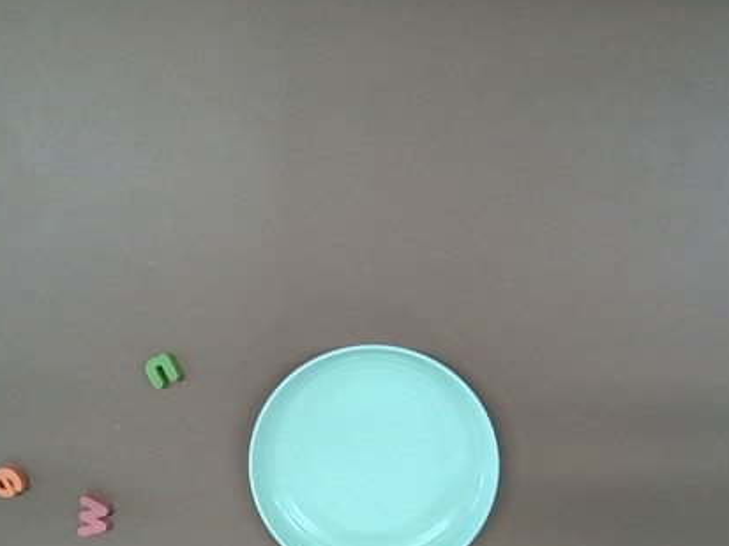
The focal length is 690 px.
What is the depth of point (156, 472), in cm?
57.6
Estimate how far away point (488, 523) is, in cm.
57.1
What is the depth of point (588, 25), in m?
0.51
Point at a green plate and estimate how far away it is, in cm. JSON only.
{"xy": [376, 463], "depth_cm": 56.1}
